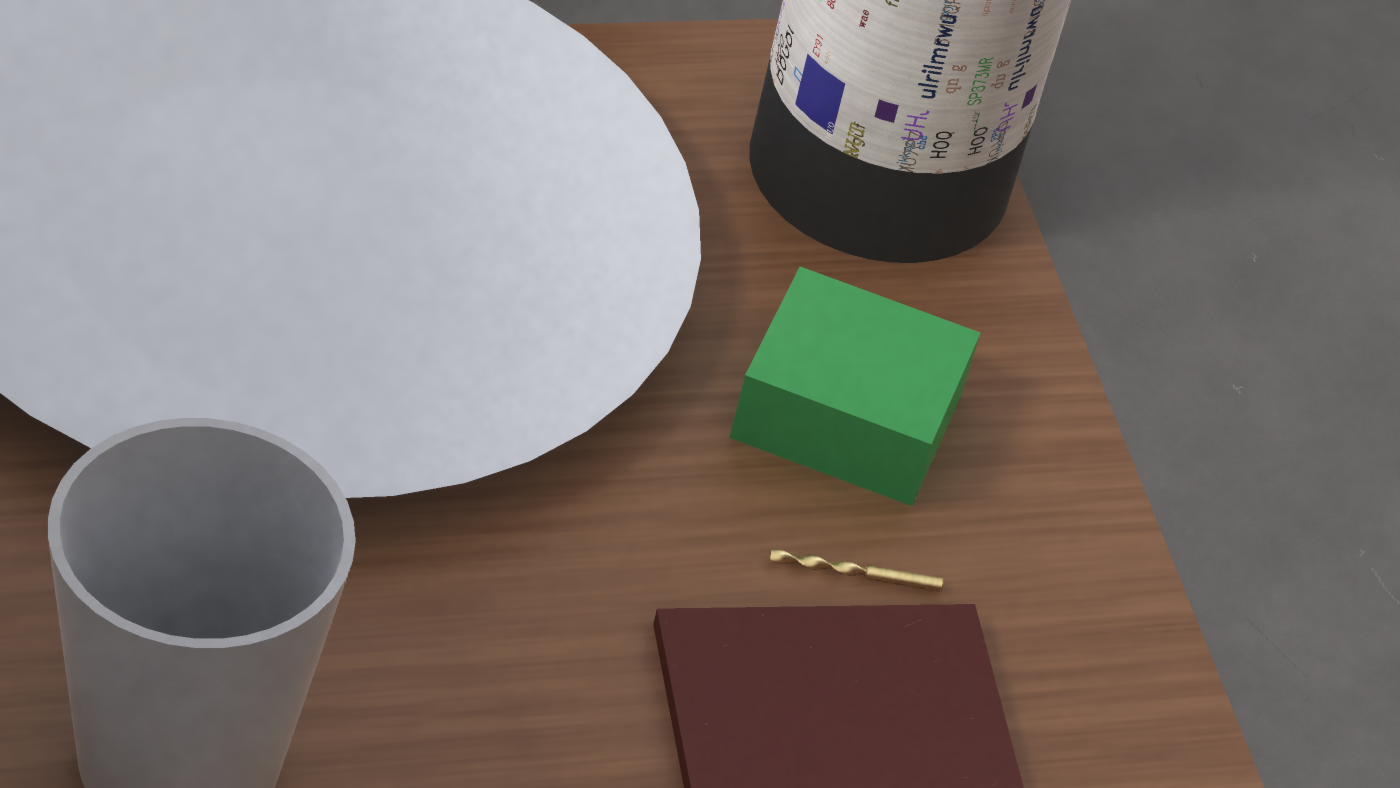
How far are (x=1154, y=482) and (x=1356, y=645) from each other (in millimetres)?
82

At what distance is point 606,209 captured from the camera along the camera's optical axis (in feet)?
3.847

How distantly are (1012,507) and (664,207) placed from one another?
0.147 metres

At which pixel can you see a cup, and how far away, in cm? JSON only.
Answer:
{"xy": [196, 571], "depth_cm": 100.0}

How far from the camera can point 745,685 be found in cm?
105.4

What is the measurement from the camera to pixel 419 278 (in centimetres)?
115.0

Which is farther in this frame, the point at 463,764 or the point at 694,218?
the point at 694,218

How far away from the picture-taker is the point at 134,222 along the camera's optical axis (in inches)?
45.14

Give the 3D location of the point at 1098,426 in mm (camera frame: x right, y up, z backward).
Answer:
(125, -10, -1160)

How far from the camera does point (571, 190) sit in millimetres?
1180

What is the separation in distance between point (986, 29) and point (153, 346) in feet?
0.886

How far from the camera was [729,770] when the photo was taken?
1032 millimetres

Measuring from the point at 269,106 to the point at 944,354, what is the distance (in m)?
0.237

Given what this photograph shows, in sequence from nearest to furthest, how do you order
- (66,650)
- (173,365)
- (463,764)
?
(66,650)
(463,764)
(173,365)

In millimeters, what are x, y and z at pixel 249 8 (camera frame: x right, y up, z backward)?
(-148, 126, -1212)

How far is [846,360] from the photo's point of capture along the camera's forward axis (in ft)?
3.680

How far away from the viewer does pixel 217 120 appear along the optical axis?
1.184m

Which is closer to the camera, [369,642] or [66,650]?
[66,650]
